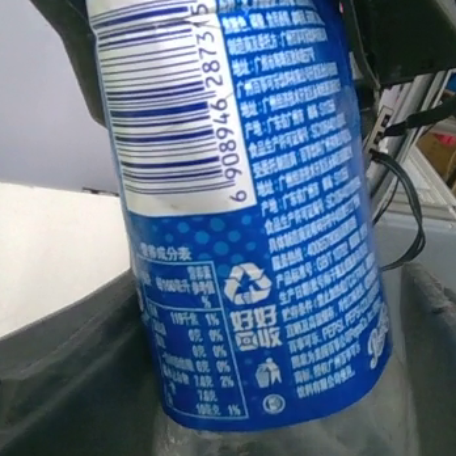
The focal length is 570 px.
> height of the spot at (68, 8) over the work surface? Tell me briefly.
Its height is 396 mm.
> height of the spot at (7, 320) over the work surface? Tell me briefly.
It's 0 mm up.
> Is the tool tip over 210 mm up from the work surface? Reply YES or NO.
YES
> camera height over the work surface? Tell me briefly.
The camera is at 432 mm.
